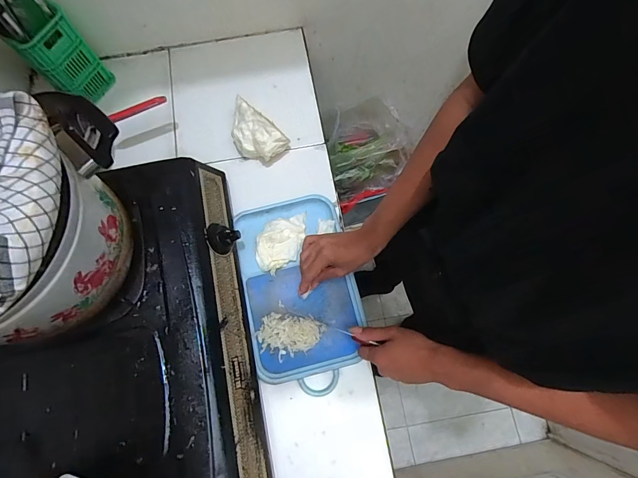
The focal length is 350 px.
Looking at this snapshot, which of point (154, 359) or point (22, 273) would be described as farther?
point (154, 359)

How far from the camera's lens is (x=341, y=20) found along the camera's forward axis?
832 mm

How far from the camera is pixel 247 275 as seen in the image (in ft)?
2.114

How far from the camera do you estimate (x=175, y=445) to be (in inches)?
18.31

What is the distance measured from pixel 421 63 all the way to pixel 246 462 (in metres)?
1.049

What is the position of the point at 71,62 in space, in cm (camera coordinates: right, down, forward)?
(-48.3, -34.3, 68.8)

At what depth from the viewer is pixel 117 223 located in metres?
0.449

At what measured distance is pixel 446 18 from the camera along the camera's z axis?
2.997 ft

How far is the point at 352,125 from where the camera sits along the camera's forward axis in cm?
119.9

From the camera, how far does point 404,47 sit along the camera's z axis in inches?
37.81

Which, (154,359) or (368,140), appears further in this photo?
(368,140)

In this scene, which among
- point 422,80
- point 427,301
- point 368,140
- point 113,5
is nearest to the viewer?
point 113,5

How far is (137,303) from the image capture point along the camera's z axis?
0.514 m

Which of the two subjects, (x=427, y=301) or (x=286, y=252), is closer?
(x=286, y=252)

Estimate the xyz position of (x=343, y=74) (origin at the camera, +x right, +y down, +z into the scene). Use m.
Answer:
(0.068, -0.455, 0.975)

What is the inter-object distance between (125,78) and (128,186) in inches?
16.14

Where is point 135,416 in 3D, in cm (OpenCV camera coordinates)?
(-24.4, 23.6, 47.1)

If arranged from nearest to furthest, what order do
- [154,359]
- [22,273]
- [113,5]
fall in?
[22,273]
[154,359]
[113,5]

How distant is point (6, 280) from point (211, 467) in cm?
33.1

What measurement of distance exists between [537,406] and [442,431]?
107.7 centimetres

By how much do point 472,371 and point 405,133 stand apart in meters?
0.760

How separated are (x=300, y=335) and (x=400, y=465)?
100.4cm

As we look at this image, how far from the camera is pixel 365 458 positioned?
1.848 feet
